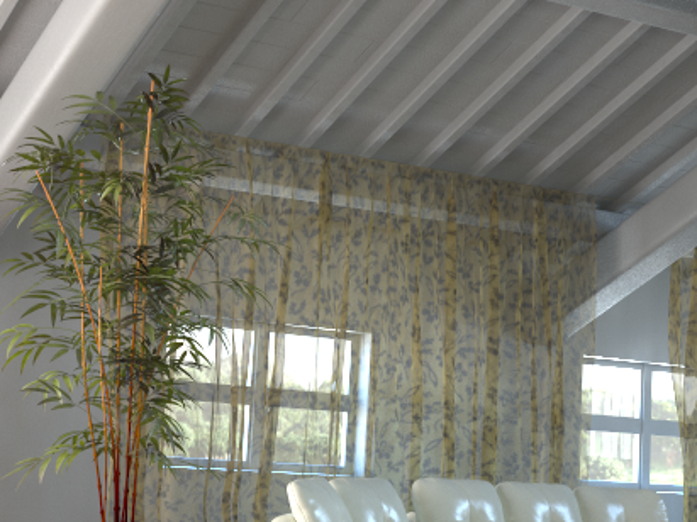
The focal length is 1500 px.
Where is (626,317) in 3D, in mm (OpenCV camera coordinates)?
(1984, 403, 11177)

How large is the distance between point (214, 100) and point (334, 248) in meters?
5.61

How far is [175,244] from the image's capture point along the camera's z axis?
21.8 feet

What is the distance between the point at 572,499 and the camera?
721 cm

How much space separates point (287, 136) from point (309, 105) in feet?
1.01

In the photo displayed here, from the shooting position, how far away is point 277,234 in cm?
1270

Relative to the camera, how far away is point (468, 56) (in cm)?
834

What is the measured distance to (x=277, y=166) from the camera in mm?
13420

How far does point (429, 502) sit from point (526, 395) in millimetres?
8035

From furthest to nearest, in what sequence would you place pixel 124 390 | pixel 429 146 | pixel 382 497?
pixel 124 390 → pixel 429 146 → pixel 382 497

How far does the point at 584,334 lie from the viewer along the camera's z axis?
1520cm

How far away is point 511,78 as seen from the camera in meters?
8.62

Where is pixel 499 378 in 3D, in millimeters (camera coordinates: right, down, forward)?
(1358, 1070, 14042)

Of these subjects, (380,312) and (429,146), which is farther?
(380,312)

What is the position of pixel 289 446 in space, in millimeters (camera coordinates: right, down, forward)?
(-523, 1608, 13142)

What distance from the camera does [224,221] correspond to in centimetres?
1319

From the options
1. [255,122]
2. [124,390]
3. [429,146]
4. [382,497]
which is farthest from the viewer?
[124,390]

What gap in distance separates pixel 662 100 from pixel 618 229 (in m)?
1.04

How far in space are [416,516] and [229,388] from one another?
6.66 metres

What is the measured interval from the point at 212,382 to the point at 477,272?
3.23 metres

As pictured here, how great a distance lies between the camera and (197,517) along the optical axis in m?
12.0

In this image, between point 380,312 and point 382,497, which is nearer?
point 382,497
